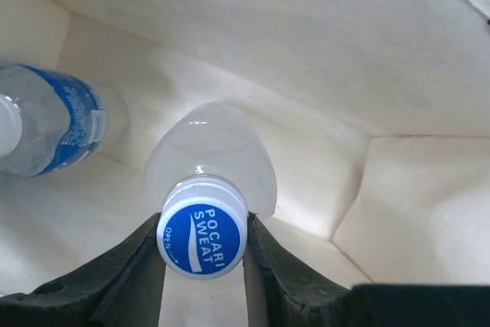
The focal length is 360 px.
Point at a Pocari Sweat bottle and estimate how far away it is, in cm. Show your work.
Location: (29, 119)
Opposite edges: (14, 174), (38, 68)
Apparent span = √((38 − 14)² + (174 − 68)²) = 109 px
Actual span ≈ 5.8 cm
Distance from the camera = focal length × actual span / apparent span = 360 × 5.8 / 109 = 19.2 cm
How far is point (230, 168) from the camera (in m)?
0.161
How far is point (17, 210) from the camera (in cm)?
19.8
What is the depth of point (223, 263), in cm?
11.7
